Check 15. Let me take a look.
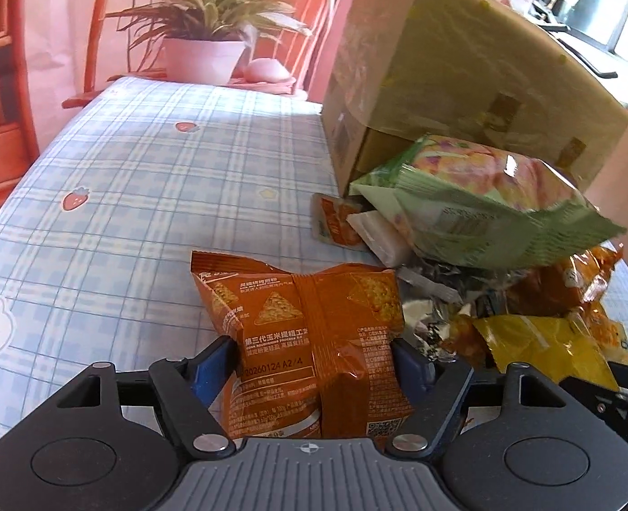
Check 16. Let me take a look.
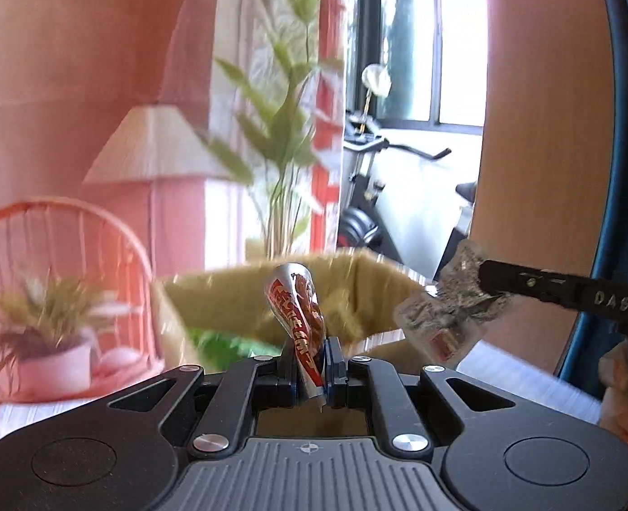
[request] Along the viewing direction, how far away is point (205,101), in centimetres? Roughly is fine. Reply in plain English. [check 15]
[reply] 40 cm, roughly.
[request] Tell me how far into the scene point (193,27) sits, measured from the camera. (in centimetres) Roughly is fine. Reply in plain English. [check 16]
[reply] It's roughly 46 cm from the lens.
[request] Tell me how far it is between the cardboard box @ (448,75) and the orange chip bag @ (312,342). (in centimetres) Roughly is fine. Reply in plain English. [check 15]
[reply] Around 21 cm.
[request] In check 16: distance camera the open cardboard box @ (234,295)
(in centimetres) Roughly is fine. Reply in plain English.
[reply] Roughly 40 cm.
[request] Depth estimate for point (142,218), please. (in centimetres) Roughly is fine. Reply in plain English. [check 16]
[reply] Estimated at 50 cm.
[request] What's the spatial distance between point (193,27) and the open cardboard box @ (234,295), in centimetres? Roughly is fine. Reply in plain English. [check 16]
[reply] They're about 46 cm apart.
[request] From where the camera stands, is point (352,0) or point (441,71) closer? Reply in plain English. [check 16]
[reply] Point (441,71) is in front.
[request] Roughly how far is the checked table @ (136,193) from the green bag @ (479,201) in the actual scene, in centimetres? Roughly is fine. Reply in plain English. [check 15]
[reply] It comes to 26 cm.
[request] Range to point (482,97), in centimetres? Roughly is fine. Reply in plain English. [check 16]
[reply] Approximately 135 cm.
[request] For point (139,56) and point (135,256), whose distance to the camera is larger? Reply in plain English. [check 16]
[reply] That's point (135,256).
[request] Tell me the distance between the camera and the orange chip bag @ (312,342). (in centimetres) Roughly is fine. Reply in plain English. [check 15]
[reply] That's 14 cm.
